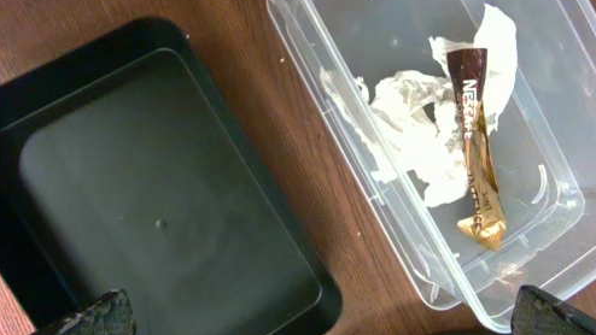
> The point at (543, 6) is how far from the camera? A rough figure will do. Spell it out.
thirty centimetres
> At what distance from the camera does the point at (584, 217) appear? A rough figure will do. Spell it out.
thirty-four centimetres
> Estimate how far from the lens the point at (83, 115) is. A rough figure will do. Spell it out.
thirty-two centimetres
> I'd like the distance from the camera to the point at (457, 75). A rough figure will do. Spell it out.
thirty-two centimetres
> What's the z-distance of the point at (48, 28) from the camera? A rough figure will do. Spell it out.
thirty-three centimetres
